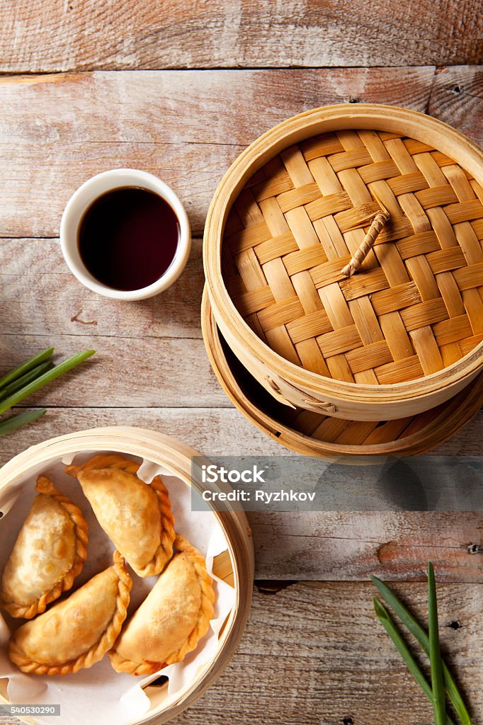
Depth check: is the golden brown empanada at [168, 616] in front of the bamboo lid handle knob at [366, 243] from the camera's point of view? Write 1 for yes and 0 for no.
0

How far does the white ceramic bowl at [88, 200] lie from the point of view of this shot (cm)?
About 52.0 cm from the camera.

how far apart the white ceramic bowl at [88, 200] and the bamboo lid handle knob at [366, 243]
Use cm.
It's about 20.6 cm.

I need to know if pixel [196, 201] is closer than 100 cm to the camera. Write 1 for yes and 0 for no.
1

